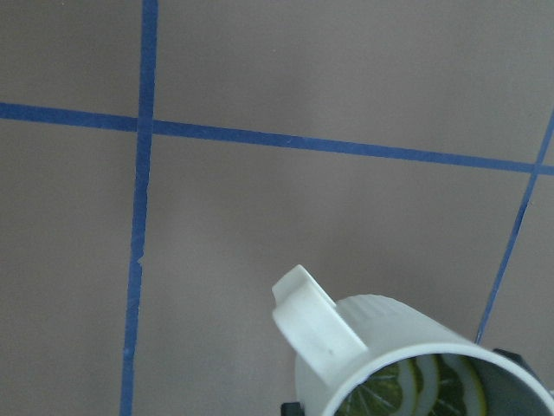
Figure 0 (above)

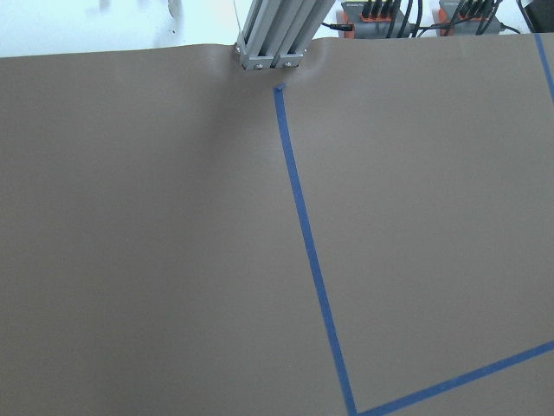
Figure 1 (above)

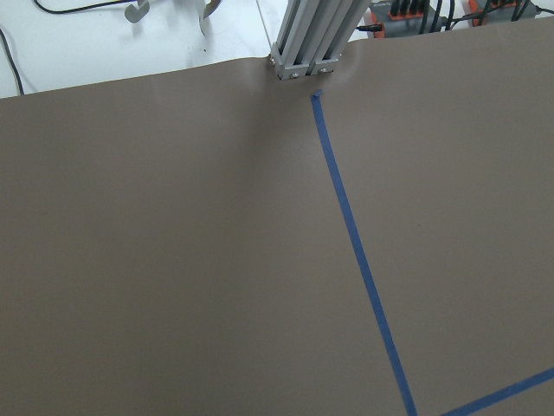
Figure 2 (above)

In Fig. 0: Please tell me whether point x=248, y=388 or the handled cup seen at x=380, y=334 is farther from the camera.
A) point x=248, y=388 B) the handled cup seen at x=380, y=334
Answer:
A
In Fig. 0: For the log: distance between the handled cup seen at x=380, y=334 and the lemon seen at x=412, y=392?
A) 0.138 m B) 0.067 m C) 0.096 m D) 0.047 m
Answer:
D
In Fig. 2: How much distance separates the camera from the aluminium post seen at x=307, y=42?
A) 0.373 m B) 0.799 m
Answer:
A
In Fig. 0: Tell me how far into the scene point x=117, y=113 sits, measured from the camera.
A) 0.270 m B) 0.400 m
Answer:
A
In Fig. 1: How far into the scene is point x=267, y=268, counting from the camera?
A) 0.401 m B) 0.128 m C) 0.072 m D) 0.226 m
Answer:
A
